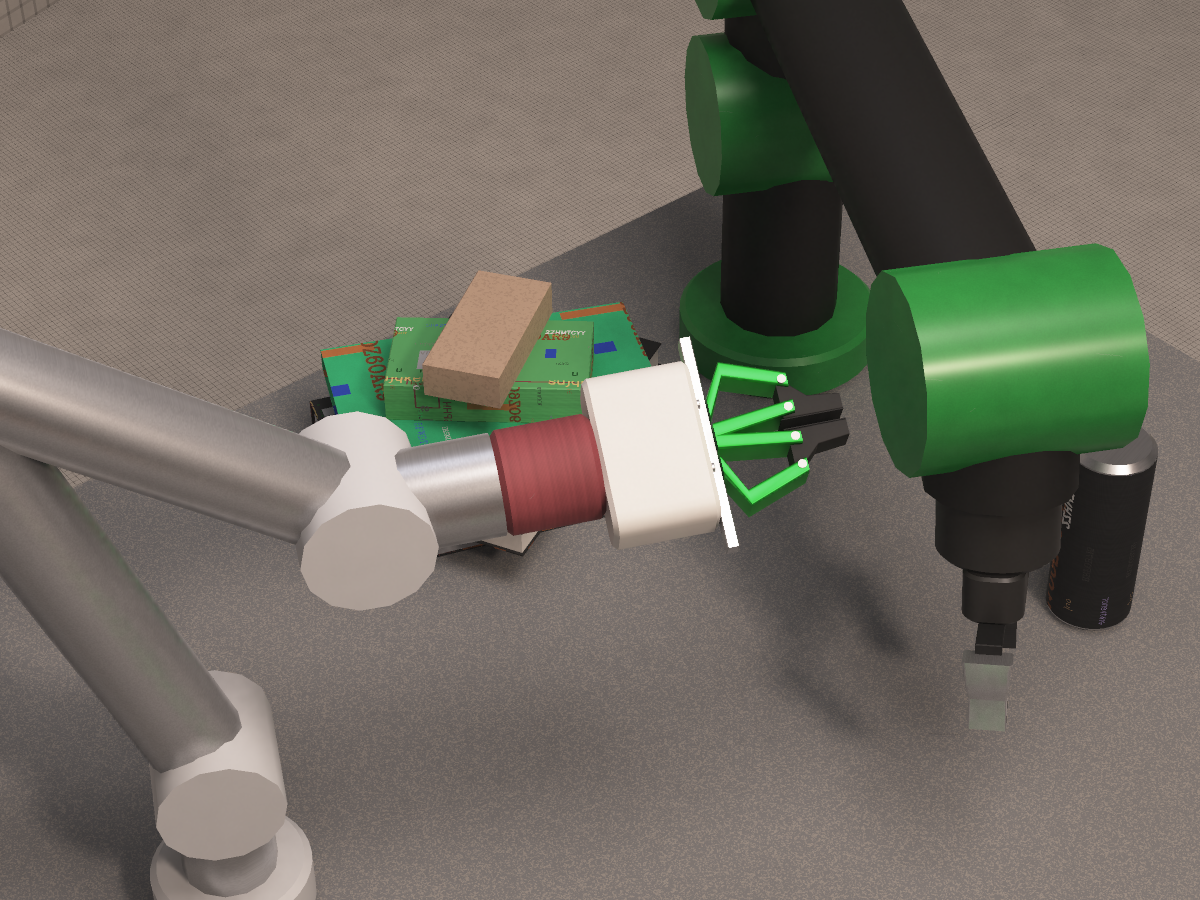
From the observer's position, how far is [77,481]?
3.024m

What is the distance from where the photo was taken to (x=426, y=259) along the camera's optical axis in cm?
339.1

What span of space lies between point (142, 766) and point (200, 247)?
2.076 metres

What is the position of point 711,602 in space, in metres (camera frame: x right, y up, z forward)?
(0.071, -0.097, 1.524)

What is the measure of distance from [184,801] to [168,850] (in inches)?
4.16

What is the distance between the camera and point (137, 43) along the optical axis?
3867 mm

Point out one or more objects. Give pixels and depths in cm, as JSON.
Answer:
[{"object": "box", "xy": [487, 339], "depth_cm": 153.6}]

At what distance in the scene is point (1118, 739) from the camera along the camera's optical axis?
142.9 centimetres

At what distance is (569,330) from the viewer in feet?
5.202

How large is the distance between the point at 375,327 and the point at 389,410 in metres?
1.726

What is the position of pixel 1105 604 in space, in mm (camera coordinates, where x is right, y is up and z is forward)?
(311, -95, 1482)

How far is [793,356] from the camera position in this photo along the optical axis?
1.664 m

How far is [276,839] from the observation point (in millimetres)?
1330

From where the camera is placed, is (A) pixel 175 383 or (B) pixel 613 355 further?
(A) pixel 175 383

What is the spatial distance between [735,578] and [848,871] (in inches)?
9.82

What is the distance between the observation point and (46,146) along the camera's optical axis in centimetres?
363.1

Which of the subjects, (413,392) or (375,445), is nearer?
(375,445)

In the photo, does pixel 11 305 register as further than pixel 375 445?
Yes
